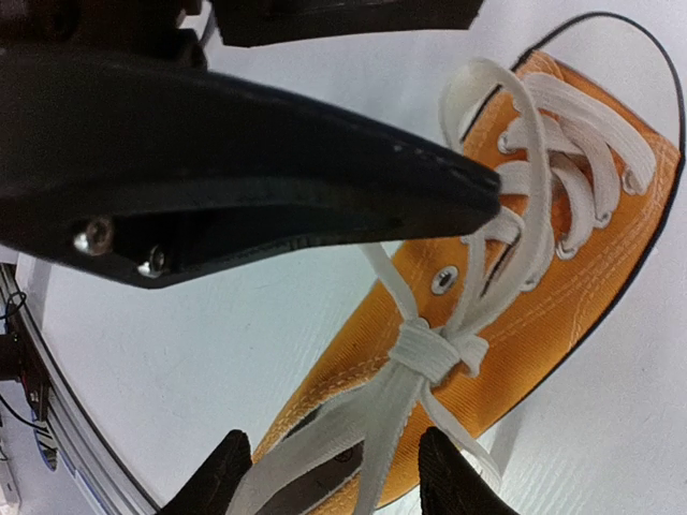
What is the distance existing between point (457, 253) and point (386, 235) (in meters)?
0.050

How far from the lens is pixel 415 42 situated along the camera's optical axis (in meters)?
0.175

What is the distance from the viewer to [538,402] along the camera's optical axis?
0.432ft

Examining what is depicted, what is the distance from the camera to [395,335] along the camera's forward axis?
0.352 feet

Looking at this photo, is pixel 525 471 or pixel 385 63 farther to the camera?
pixel 385 63

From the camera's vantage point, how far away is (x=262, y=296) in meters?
0.202

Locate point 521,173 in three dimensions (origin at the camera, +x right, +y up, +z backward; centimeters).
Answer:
(5.4, 2.5, -9.7)

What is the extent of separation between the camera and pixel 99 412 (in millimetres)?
282

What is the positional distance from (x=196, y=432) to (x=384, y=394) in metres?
0.188

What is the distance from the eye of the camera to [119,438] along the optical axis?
264mm

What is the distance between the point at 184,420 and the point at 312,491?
154mm

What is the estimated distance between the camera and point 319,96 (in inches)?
7.81

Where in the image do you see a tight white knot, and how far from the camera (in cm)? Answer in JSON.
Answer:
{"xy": [427, 350], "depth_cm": 8.5}

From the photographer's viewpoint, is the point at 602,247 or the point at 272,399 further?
the point at 272,399

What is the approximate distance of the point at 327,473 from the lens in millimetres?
109

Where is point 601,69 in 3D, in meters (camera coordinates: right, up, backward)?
(0.092, 0.065, -0.093)

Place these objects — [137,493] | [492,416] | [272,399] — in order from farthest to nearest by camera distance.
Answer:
[137,493], [272,399], [492,416]
